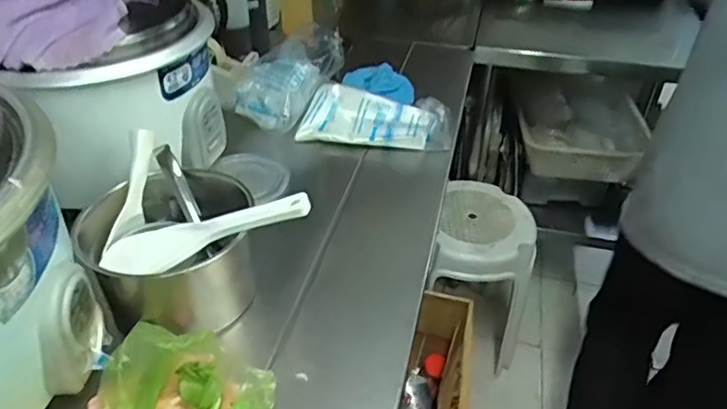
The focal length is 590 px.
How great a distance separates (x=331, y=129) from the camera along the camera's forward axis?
3.338 ft

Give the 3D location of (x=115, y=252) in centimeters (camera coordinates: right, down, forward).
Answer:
(-28.4, 5.5, 67.5)

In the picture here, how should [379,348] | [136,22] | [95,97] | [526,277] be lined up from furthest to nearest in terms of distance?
1. [526,277]
2. [136,22]
3. [95,97]
4. [379,348]

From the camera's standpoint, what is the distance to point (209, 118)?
87.5 centimetres

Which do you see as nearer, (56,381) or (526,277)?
(56,381)

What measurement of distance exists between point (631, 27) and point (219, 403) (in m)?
1.864

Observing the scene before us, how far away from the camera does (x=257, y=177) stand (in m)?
0.936

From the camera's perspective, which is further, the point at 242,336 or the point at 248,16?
the point at 248,16

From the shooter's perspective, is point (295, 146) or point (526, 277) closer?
point (295, 146)

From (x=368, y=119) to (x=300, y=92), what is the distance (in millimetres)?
128

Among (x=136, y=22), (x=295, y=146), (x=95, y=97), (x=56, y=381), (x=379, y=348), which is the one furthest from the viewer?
(x=295, y=146)

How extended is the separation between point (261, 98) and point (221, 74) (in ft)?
0.466

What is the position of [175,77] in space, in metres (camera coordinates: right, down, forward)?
(-0.251, -0.170, 0.788)

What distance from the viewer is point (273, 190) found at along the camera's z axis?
91.2 centimetres

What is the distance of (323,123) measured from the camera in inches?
40.04

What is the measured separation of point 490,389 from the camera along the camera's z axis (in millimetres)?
1554

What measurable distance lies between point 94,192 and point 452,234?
33.95 inches

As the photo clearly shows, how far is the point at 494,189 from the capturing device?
1.562 m

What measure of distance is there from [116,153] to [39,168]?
1.043ft

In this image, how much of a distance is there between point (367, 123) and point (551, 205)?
996 millimetres

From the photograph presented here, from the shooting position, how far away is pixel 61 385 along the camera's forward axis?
55.6cm

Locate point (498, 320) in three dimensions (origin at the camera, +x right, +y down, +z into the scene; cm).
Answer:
(39.5, 33.9, 172.0)

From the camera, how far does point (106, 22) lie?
712 mm
